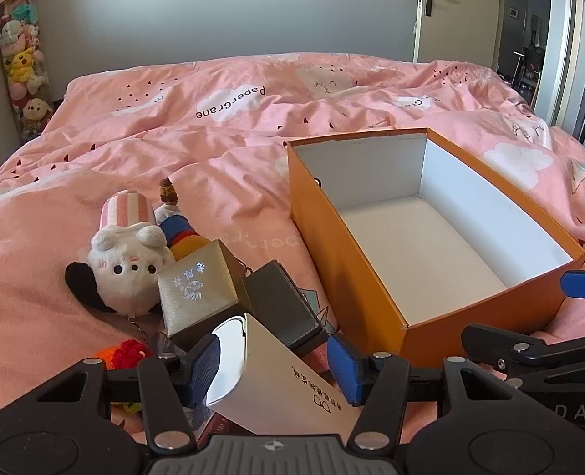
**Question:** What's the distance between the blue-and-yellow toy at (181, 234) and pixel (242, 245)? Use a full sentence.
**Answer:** distance from the blue-and-yellow toy at (181, 234) to pixel (242, 245) is roughly 3 in

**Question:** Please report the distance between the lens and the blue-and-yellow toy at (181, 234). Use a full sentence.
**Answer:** The distance between the lens and the blue-and-yellow toy at (181, 234) is 13 in.

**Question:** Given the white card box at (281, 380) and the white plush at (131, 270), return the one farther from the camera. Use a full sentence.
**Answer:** Comparing how far the white card box at (281, 380) and the white plush at (131, 270) are from the camera, the farther is the white plush.

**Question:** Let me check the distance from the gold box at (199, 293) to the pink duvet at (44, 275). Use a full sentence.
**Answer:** distance from the gold box at (199, 293) to the pink duvet at (44, 275) is roughly 5 in

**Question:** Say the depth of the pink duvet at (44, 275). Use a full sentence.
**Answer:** The pink duvet at (44, 275) appears at a camera distance of 9 in.

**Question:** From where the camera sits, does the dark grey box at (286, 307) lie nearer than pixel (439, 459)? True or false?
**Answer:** False

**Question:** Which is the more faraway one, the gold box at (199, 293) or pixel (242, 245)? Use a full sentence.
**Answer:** Measured from the camera, the farther of the gold box at (199, 293) and pixel (242, 245) is pixel (242, 245).

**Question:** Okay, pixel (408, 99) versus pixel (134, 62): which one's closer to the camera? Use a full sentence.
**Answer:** Of the two, pixel (408, 99) and pixel (134, 62), the one nearest the camera is pixel (408, 99).

